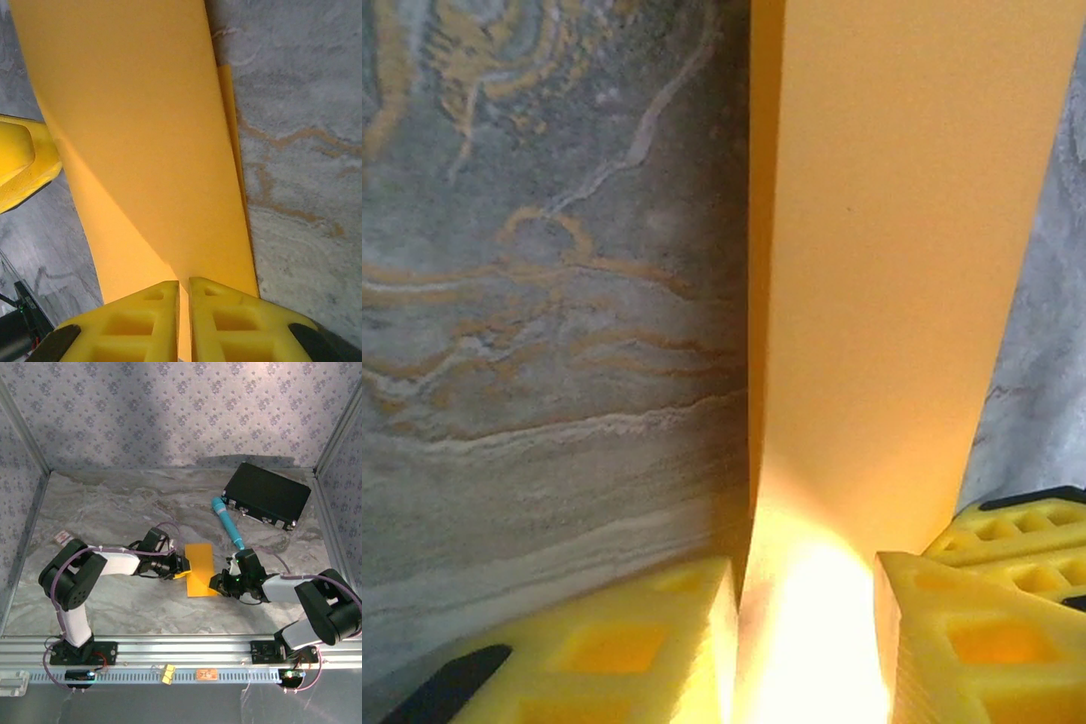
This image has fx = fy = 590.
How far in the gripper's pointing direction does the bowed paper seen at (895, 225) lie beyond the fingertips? 0.032 m from the fingertips.
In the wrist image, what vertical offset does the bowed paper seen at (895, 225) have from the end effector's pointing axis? About 0.049 m up.
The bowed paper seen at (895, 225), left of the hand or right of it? Looks like right.
